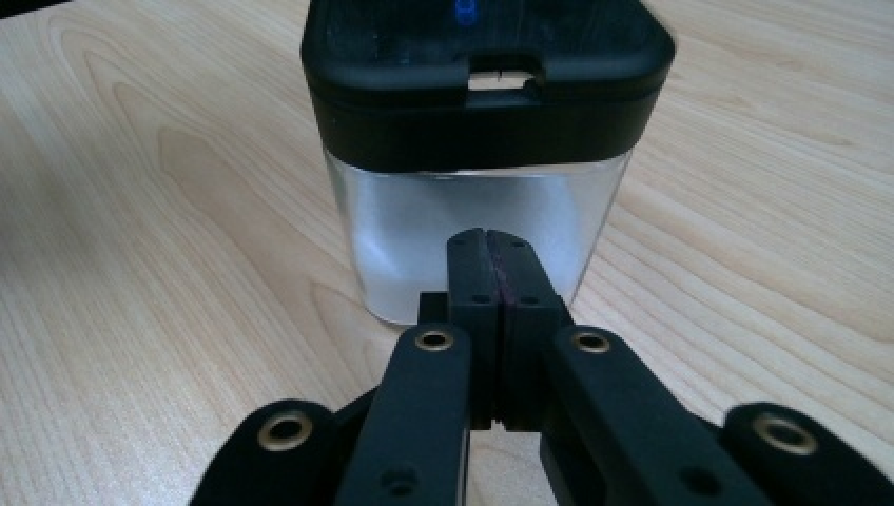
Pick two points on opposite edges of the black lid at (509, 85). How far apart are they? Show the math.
True size: about 6.5 cm
Opposite edges: (308, 85), (661, 85)
Size in pixels = 661 - 308 = 353 px
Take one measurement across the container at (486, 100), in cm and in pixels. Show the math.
True size: about 6.4 cm
Opposite edges: (327, 161), (627, 161)
Size in pixels = 627 - 327 = 300 px
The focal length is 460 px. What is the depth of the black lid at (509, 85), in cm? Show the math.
Distance = focal length * true size / size in pixels = 460 * 6.5 / 353 = 8.5 cm
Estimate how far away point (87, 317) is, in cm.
14.9
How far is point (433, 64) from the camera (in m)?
0.081
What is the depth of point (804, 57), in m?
0.262
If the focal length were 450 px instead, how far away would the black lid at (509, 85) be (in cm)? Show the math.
Distance = focal length * true size / size in pixels = 450 * 6.5 / 353 = 8.3 cm
